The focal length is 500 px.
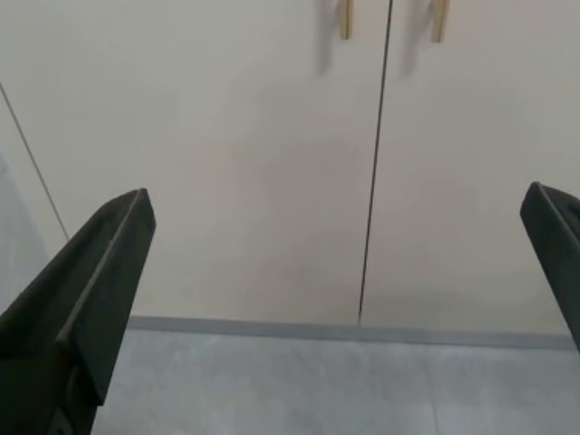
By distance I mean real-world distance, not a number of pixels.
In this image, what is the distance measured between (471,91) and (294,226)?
0.25 metres

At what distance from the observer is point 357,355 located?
0.81 metres

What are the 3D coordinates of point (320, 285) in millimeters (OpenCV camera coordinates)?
(41, 92, 667)

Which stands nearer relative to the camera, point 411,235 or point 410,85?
point 410,85

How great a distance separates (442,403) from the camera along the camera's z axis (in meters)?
0.74

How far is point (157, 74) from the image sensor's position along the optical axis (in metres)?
0.48

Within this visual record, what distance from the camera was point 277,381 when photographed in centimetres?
78.9

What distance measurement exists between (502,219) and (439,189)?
8.8 centimetres

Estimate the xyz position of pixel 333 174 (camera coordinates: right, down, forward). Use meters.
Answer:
(0.046, -0.046, 0.542)

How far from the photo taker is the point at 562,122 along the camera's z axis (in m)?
0.47

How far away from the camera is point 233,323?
839 mm

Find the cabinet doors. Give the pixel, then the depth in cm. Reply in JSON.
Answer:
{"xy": [274, 128], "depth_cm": 51.0}

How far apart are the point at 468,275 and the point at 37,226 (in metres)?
0.55

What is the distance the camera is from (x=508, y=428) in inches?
28.04

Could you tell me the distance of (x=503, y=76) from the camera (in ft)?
1.47

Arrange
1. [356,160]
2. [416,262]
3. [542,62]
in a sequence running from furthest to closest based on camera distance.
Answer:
[416,262], [356,160], [542,62]

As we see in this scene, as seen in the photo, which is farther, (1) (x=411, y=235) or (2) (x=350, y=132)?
(1) (x=411, y=235)

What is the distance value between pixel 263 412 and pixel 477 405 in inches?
12.80
